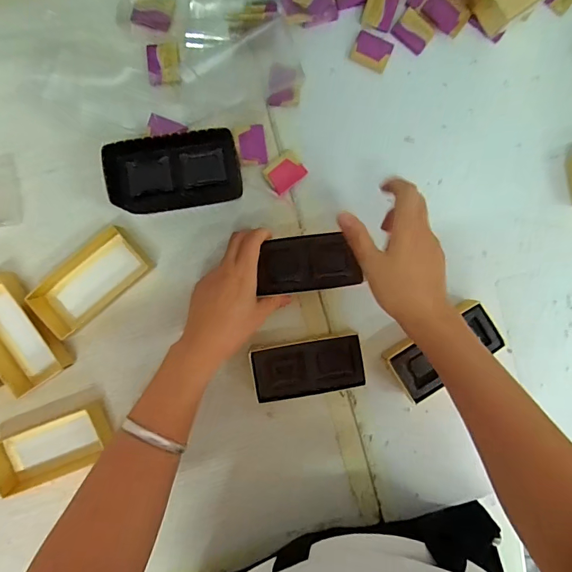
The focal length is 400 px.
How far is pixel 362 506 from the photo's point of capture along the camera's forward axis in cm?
45.5

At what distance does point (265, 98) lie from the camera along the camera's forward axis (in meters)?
0.422

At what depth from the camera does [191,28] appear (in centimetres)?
41.7

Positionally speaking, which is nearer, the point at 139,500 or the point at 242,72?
the point at 139,500

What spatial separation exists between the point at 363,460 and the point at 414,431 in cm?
6.7

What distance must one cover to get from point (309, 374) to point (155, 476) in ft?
0.571

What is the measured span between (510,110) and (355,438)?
39.7 centimetres

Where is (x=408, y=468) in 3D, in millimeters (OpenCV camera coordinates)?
(138, 206, 455)

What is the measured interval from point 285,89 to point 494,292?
31.4 cm

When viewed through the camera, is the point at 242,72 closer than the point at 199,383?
No

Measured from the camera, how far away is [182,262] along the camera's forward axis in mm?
432

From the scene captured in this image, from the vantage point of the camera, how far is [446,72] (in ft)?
1.422

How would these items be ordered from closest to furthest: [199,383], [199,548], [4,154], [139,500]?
[139,500]
[199,383]
[4,154]
[199,548]

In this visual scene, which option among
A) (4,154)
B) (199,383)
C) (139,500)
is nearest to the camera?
(139,500)

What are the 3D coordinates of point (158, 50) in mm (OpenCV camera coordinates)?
(-130, -239, 411)

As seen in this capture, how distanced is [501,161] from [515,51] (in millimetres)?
117

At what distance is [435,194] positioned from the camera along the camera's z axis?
449 mm

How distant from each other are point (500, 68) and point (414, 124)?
11.0 centimetres

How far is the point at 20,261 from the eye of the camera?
1.409 feet

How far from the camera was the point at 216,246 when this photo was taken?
434mm

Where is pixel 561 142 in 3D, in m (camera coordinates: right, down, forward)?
(0.301, -0.157, 0.442)

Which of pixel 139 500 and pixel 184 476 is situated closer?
pixel 139 500

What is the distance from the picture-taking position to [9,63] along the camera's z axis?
0.410 m
